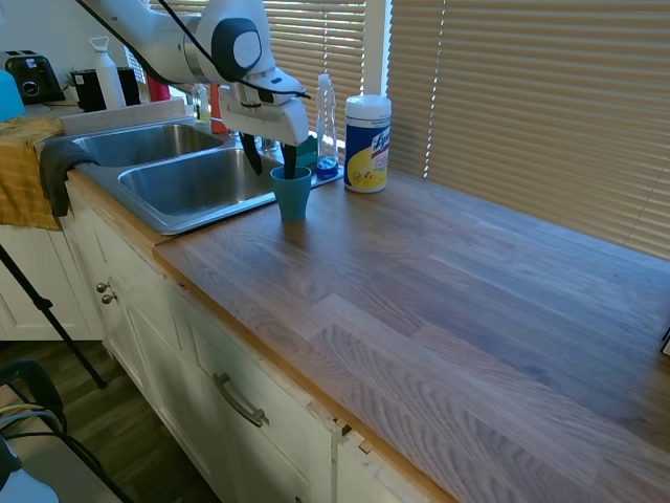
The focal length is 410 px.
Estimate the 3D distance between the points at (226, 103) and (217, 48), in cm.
21.5
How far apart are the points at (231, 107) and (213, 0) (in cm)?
20.8
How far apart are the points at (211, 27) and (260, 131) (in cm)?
22.2
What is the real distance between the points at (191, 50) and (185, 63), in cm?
2.3
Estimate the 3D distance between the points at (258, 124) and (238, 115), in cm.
5.1
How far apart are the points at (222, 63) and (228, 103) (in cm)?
20.1
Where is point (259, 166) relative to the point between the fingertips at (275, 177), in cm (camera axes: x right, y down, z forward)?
-3.6, -2.5, 0.7
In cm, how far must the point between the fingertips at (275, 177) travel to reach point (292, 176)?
5.2
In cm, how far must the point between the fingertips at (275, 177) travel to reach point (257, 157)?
5.5
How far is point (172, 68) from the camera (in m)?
0.61
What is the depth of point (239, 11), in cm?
60.2
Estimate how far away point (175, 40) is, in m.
0.58
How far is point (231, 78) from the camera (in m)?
0.60
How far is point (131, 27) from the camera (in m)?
0.56
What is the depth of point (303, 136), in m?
0.73
